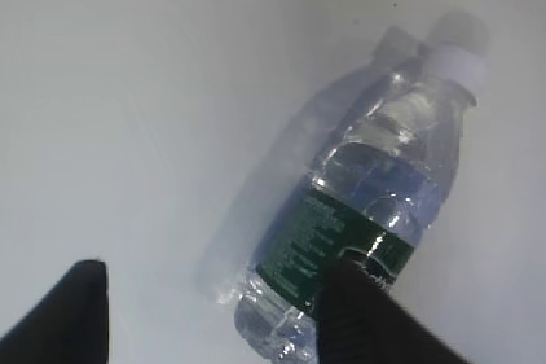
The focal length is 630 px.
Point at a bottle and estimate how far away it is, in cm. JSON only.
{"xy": [374, 189], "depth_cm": 29.9}
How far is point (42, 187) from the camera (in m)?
0.351
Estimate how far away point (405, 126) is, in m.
0.313
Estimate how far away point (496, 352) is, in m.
0.358
